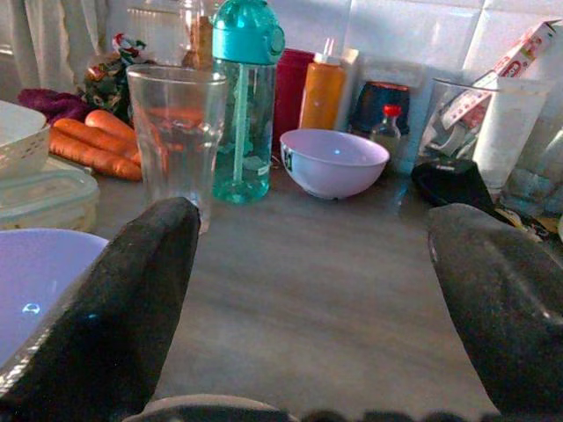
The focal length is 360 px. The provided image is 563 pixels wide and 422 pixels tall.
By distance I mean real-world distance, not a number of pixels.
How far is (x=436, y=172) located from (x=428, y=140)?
6.4 cm

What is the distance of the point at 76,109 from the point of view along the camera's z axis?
551mm

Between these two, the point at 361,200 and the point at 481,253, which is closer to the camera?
the point at 481,253

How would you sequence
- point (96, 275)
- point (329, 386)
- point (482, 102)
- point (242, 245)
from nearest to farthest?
point (96, 275) → point (329, 386) → point (242, 245) → point (482, 102)

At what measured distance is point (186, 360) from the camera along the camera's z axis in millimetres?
212

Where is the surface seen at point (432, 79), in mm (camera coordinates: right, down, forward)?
(222, -182, 511)

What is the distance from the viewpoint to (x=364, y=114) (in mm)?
509

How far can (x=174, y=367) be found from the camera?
0.206 meters

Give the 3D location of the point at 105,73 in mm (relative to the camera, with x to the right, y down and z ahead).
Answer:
(-269, -205, 552)

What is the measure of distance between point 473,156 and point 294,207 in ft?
0.794

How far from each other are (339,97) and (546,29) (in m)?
0.258

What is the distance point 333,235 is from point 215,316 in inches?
6.42

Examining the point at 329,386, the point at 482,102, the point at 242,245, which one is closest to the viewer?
the point at 329,386

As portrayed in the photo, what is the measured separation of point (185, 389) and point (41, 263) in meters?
0.109

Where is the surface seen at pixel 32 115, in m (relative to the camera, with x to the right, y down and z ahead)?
(-0.236, -0.086, 0.341)

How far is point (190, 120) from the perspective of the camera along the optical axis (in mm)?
291

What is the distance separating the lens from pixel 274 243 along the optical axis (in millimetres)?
340

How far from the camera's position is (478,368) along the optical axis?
0.074 metres

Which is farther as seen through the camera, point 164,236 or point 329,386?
point 329,386

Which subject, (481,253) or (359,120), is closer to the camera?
(481,253)

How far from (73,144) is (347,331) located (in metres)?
0.378

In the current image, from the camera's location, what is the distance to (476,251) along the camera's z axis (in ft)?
0.245

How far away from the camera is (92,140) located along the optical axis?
444mm
